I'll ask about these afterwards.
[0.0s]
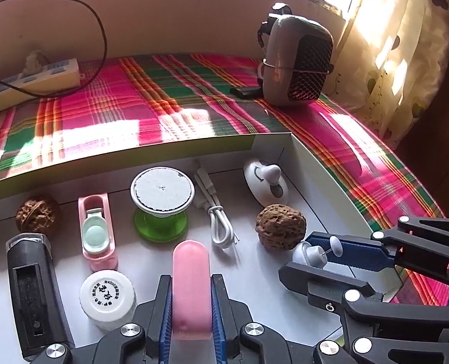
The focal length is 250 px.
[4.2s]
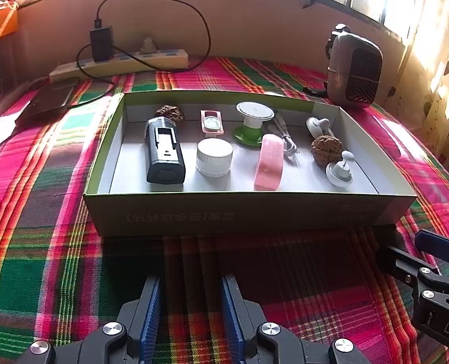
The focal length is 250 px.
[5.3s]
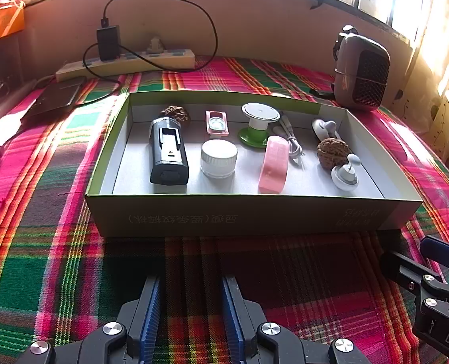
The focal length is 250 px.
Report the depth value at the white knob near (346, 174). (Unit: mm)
188 millimeters

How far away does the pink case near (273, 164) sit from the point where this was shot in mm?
171 millimeters

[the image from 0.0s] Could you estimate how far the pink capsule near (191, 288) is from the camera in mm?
100 millimeters

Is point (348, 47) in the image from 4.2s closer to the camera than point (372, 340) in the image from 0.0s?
No

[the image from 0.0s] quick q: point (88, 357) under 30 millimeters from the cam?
No

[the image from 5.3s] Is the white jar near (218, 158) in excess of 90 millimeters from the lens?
Yes

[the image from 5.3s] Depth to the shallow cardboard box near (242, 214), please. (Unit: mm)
133 millimeters

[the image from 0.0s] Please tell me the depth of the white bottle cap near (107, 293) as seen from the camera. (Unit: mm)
93 millimeters

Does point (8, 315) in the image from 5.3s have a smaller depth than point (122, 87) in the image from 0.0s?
Yes

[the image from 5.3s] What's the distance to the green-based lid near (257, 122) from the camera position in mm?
212 millimeters

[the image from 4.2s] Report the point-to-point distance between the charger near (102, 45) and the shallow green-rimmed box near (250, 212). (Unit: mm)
418 millimeters

